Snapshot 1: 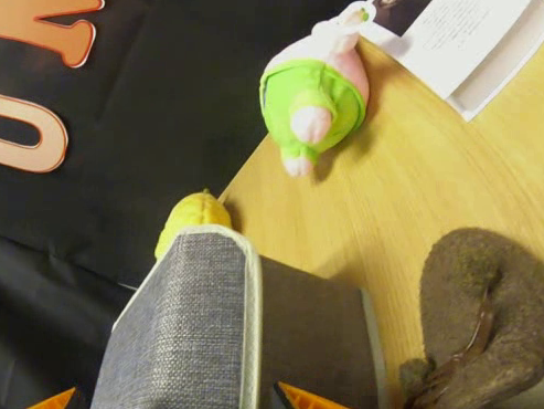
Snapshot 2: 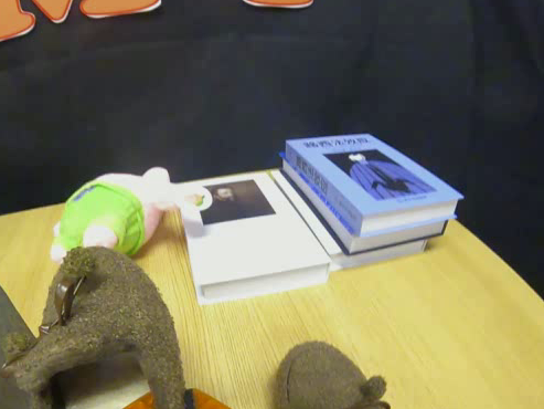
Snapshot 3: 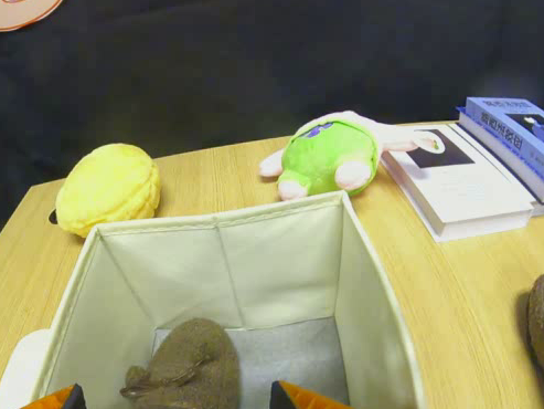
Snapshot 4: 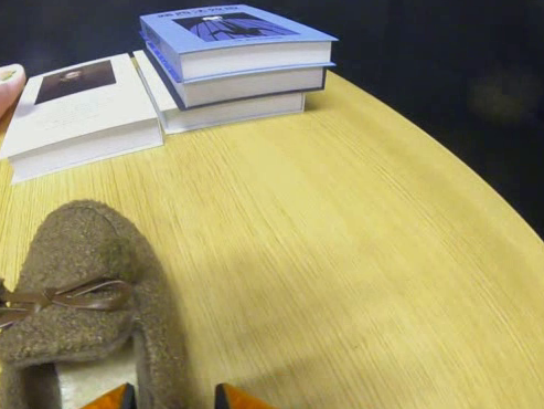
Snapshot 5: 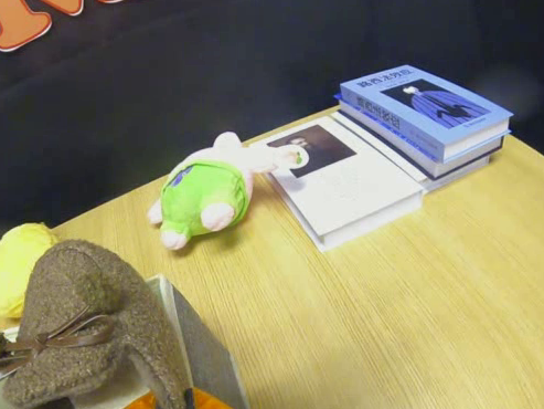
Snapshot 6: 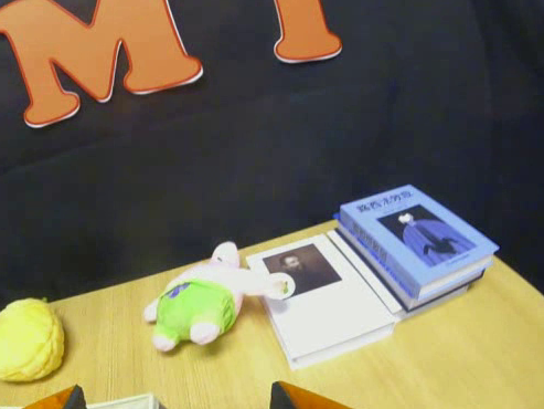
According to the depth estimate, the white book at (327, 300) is 0.528 meters from the camera.
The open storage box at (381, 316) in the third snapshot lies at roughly 0.185 meters from the camera.
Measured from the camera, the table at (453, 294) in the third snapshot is 0.352 meters away.
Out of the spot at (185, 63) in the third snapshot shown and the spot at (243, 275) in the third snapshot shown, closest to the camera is the spot at (243, 275) in the third snapshot shown.
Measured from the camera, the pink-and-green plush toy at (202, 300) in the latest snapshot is 0.466 meters away.
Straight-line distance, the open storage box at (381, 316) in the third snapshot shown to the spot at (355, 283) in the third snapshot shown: 0.057 meters.
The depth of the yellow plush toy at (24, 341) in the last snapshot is 0.412 meters.
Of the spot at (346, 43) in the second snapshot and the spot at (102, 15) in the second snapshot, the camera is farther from the spot at (346, 43) in the second snapshot.
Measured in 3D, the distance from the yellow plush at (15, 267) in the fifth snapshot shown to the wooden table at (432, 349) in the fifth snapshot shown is 0.540 meters.
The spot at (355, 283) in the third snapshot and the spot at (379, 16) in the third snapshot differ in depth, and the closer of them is the spot at (355, 283) in the third snapshot.
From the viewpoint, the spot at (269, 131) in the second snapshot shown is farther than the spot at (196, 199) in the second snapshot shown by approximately 0.353 meters.
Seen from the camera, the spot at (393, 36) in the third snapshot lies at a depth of 0.652 meters.
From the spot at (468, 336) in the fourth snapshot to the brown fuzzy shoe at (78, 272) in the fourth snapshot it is 0.232 meters.
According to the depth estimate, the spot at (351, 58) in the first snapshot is 0.351 meters from the camera.
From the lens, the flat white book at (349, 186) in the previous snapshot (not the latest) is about 0.488 meters away.
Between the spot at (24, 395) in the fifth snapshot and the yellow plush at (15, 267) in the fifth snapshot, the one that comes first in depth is the spot at (24, 395) in the fifth snapshot.
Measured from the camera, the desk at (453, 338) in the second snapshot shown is 0.340 meters away.
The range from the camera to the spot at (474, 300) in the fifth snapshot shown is 0.349 meters.
